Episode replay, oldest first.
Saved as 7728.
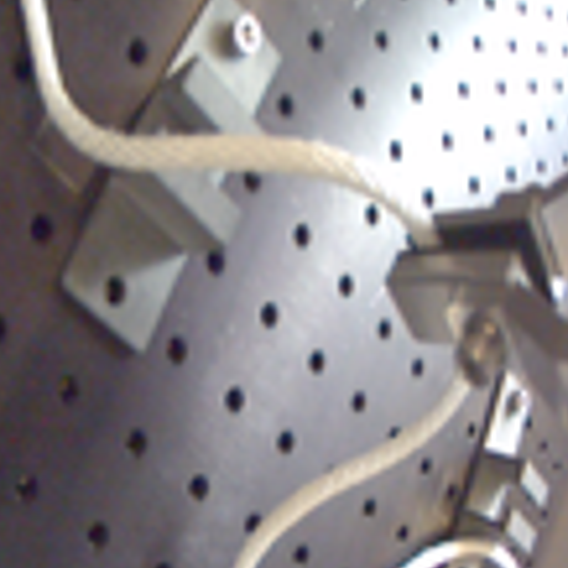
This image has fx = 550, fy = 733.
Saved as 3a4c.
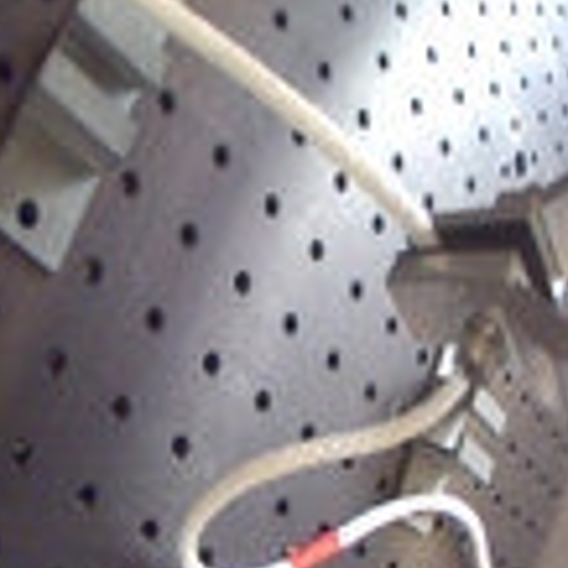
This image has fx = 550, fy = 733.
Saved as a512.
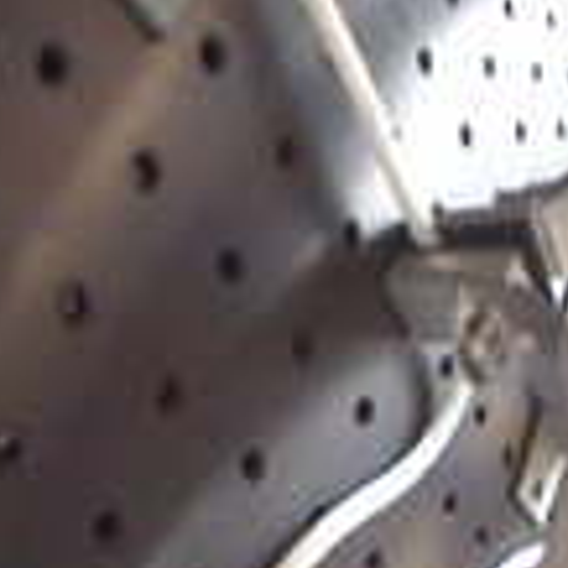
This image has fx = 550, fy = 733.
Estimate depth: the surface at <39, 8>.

Depth: 0.095 m.

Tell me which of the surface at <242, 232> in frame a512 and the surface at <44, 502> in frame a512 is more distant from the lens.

I think the surface at <242, 232> in frame a512.

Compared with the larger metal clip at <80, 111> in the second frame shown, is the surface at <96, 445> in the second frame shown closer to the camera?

nope

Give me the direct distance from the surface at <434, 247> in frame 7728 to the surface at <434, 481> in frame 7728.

0.134 m or so.

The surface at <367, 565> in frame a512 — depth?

0.157 m.

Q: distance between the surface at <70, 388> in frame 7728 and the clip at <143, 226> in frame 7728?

Looks like 0.044 m.

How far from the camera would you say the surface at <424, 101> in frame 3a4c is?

Approximately 0.253 m.

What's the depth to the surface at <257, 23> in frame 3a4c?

Depth: 0.199 m.

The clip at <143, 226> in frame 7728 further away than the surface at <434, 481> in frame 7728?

nope

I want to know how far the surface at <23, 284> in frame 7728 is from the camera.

It's roughly 0.140 m from the lens.

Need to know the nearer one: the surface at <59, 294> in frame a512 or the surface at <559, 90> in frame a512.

The surface at <59, 294> in frame a512, I think.

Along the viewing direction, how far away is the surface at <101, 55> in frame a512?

The depth is 0.103 m.

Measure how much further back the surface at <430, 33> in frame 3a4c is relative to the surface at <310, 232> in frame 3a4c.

Around 0.039 m deeper.

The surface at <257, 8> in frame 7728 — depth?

Maybe 0.181 m.

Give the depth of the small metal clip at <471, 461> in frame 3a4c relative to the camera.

Looks like 0.235 m.

